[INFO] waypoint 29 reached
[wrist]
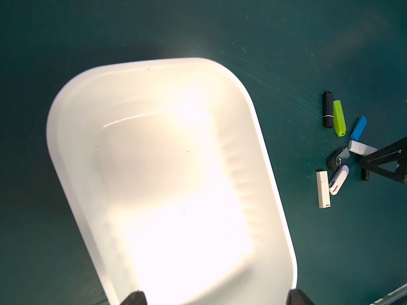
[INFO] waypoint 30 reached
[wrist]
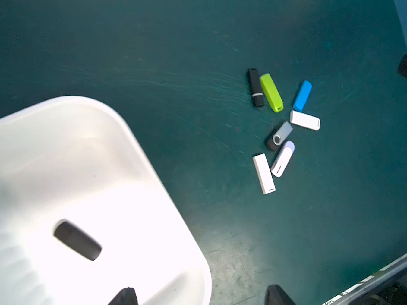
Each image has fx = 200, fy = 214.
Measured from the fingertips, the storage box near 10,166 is 0.238 meters away.
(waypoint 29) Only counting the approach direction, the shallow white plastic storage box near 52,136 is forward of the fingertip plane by 0.053 meters.
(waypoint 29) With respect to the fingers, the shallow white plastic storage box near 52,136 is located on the left.
